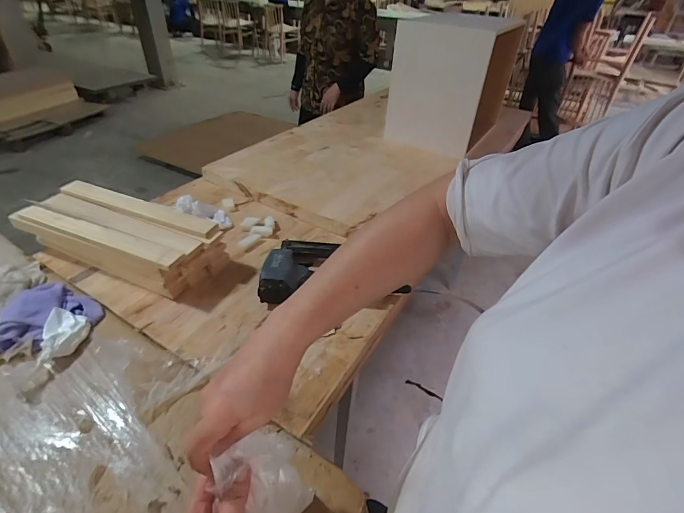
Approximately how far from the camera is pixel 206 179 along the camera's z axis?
100.9 centimetres

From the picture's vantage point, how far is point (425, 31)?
108.4 centimetres

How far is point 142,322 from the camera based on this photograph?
632 millimetres

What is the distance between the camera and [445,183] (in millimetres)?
373

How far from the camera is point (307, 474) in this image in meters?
0.46

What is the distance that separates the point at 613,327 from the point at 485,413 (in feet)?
0.30

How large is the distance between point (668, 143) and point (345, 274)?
0.24 meters

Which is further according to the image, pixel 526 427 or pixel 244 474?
pixel 244 474

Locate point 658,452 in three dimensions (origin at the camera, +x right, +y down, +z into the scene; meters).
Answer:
(0.128, 0.079, 0.152)

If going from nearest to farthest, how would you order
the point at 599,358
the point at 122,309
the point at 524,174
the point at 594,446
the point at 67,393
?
the point at 594,446
the point at 599,358
the point at 524,174
the point at 67,393
the point at 122,309

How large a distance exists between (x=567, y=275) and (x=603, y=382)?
0.08 m

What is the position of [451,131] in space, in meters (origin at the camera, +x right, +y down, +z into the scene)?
(0.375, -0.428, 1.289)

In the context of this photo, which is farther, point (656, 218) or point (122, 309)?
point (122, 309)

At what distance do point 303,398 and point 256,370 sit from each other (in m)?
0.24

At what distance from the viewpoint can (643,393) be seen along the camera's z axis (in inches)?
6.66

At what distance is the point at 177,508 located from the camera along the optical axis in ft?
1.40

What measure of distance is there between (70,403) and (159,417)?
12.9 centimetres

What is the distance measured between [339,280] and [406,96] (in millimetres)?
1027

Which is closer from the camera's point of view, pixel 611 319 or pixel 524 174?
pixel 611 319

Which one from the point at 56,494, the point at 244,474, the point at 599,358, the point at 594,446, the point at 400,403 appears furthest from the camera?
the point at 400,403

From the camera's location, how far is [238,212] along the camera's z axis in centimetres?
91.7

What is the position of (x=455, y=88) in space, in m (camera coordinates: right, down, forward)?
(0.367, -0.543, 1.213)

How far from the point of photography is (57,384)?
540mm
